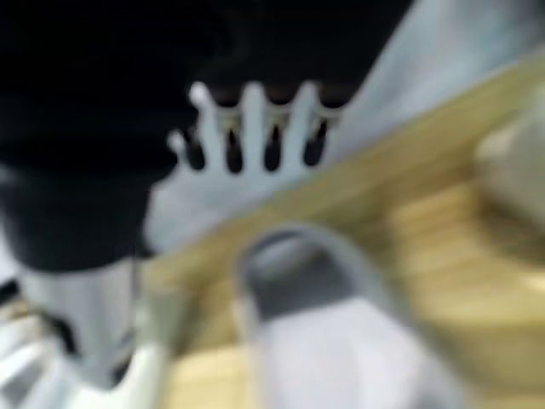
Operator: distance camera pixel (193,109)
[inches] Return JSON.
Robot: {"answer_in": 2.6}
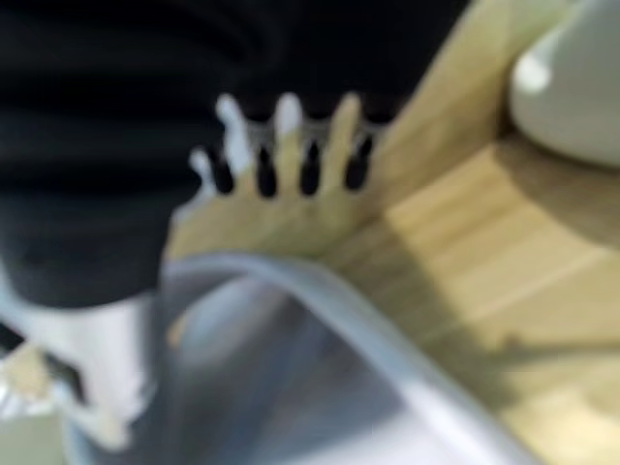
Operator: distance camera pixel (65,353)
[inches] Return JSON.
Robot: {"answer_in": 2.9}
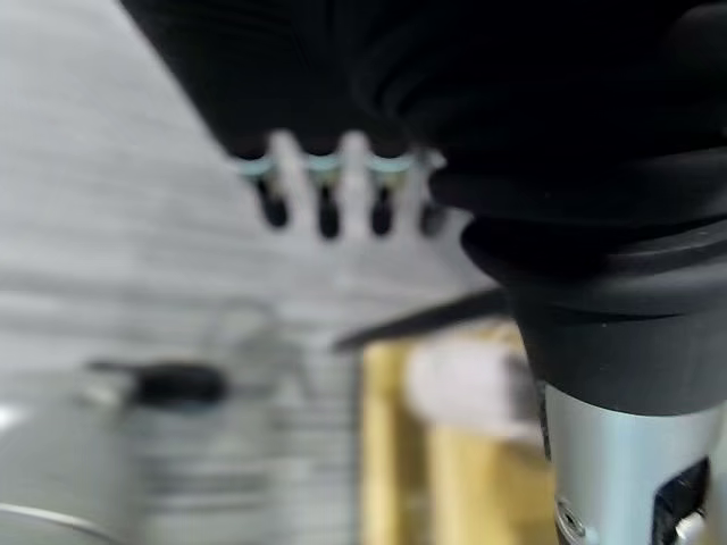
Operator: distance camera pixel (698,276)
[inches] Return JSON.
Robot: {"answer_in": 2.6}
